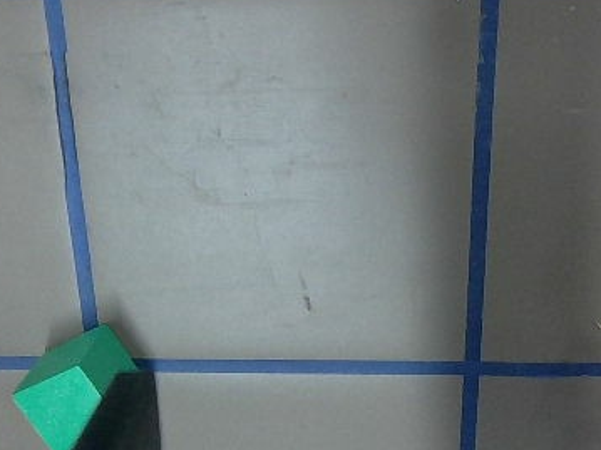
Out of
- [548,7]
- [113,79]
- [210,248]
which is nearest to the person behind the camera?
[548,7]

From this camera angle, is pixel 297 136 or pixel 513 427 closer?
pixel 297 136

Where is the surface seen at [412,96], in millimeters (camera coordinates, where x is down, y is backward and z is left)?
(-71, -430, -62)

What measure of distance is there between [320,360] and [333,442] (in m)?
0.061

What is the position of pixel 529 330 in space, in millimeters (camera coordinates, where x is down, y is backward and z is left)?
(64, -474, -139)

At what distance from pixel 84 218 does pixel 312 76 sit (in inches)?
6.38

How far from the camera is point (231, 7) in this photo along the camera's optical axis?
0.422m

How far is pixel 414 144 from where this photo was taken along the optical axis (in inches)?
17.31

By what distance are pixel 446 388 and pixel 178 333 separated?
0.171 metres

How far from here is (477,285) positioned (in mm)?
466

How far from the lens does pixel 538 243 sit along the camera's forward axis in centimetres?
45.3

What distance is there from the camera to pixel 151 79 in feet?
1.445

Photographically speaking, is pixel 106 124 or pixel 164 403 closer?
pixel 106 124

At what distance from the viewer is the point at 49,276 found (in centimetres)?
49.0

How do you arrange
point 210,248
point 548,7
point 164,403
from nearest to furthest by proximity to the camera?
point 548,7
point 210,248
point 164,403

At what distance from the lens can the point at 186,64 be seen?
435 millimetres

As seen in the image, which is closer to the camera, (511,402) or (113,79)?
(113,79)

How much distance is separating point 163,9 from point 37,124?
0.102m

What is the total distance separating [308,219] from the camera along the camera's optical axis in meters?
0.461

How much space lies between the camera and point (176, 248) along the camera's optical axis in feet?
1.562

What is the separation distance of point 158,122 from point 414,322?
0.193 m

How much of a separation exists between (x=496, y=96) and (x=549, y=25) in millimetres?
46

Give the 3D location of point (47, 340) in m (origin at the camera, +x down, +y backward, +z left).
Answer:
(0.073, -0.506, 0.159)
